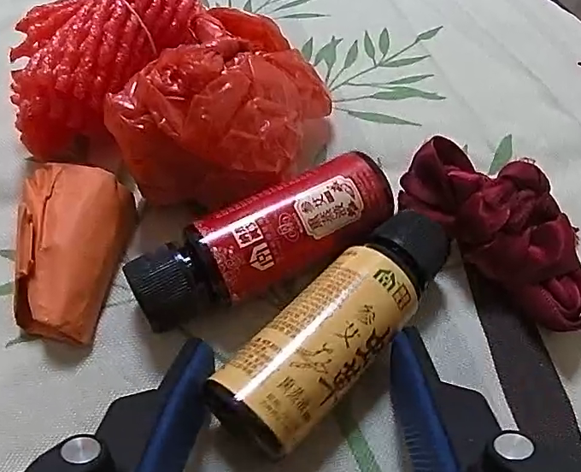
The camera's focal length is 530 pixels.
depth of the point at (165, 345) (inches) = 5.1
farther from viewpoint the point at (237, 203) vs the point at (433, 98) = point at (433, 98)
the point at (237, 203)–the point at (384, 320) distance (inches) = 1.8
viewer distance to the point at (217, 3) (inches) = 9.1
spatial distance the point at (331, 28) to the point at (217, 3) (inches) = 2.3
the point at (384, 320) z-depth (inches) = 4.6
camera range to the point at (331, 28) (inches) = 8.6
